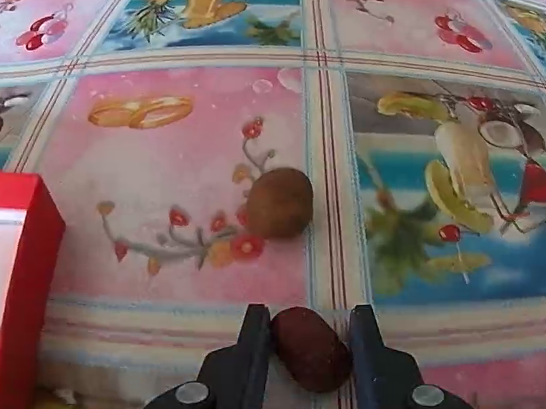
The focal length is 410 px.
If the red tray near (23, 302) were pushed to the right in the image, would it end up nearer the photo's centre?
yes
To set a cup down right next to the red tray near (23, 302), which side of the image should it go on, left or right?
left
